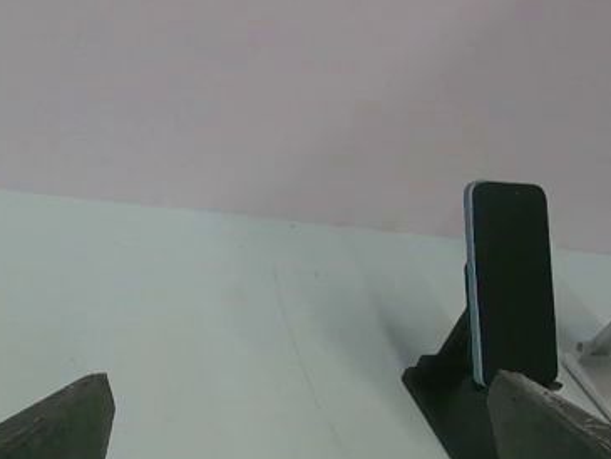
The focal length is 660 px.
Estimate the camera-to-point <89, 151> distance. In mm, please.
about 639 millimetres

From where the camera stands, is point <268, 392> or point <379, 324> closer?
point <268, 392>

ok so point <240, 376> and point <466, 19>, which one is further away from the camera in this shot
point <466, 19>

